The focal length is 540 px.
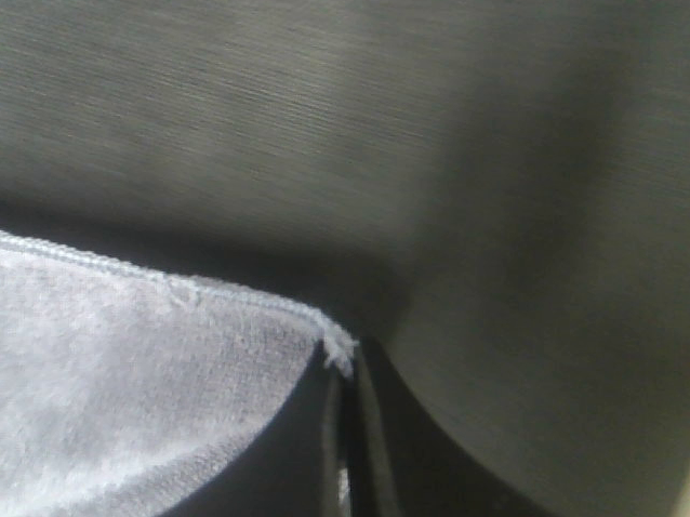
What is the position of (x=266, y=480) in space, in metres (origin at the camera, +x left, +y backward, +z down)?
(0.010, -0.068, 0.027)

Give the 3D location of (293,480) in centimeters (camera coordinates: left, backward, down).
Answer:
(0.6, -6.8, 2.7)

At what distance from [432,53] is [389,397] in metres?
0.091

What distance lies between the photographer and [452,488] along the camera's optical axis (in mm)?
67

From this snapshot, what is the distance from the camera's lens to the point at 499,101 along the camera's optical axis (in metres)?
0.142

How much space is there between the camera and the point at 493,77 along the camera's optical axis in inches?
5.56

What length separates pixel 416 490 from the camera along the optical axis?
66 millimetres

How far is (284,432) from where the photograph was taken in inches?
3.18

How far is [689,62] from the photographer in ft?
0.463

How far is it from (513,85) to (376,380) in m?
0.090

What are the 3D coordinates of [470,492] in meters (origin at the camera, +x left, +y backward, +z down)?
(-0.015, -0.066, 0.028)

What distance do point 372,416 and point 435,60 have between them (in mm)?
95

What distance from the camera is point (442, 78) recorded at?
140 mm

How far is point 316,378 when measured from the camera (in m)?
0.097

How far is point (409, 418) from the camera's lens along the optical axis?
0.085 m
